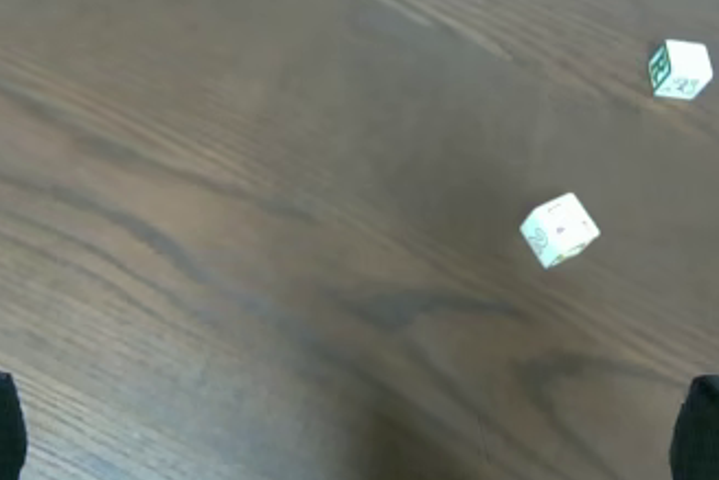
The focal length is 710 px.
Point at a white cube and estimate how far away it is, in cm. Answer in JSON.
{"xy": [560, 231], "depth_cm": 42.5}
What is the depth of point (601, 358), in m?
0.42
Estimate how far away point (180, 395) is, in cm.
37.9
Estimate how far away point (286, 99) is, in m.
0.48
